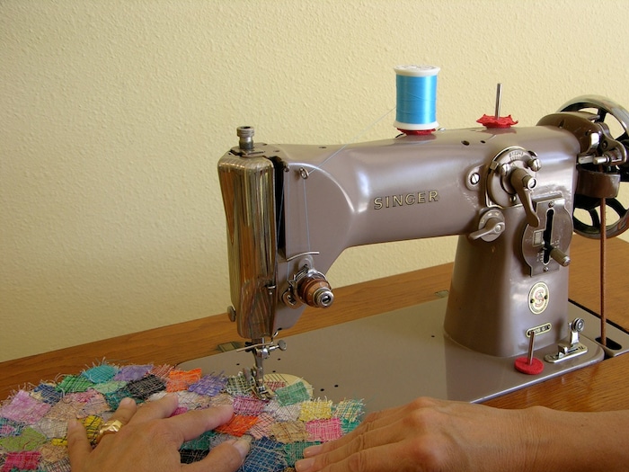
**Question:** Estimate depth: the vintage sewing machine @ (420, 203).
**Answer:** about 0.776 m

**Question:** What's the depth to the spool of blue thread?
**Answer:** about 0.773 m

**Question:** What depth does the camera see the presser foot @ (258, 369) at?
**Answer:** about 0.758 m

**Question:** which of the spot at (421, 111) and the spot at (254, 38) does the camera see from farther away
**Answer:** the spot at (254, 38)

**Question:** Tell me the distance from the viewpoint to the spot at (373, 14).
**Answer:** about 1.144 m

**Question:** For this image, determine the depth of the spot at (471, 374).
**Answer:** about 0.829 m

